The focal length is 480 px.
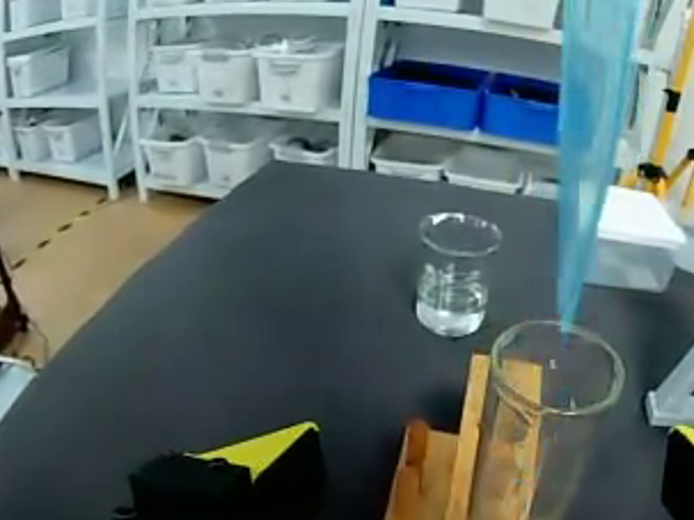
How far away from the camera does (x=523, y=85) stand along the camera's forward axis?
1.977 meters

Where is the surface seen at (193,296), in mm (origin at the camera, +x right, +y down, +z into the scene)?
(-144, 32, 433)

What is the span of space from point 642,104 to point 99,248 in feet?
8.357

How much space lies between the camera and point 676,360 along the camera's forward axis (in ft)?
1.108

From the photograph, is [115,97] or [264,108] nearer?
[264,108]

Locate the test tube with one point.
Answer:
(523, 484)

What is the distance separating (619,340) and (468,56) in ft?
6.649

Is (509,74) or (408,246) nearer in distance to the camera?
(408,246)

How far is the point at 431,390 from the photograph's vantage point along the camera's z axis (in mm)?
333

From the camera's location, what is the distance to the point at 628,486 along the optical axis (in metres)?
0.243

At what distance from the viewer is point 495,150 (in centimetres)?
208.0

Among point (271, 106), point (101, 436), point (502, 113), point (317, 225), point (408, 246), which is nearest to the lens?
point (101, 436)

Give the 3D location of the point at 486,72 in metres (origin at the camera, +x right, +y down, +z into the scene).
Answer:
(0.603, -0.872, 2.044)

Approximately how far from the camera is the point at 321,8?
168.8 cm

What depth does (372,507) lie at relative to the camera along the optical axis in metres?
0.255

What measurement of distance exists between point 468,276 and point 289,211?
0.288 meters

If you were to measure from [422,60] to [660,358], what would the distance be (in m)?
2.092

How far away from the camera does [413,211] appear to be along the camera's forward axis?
58.4 centimetres
